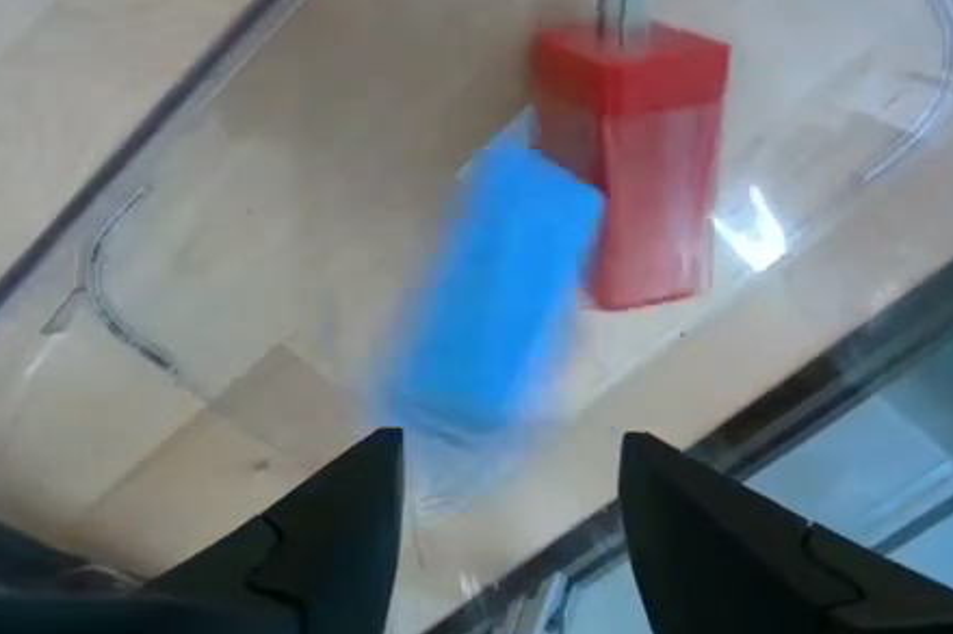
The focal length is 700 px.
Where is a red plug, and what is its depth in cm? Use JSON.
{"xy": [627, 72], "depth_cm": 13.9}
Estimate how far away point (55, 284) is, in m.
0.18
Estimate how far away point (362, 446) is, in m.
0.10
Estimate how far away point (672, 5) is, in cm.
17.5
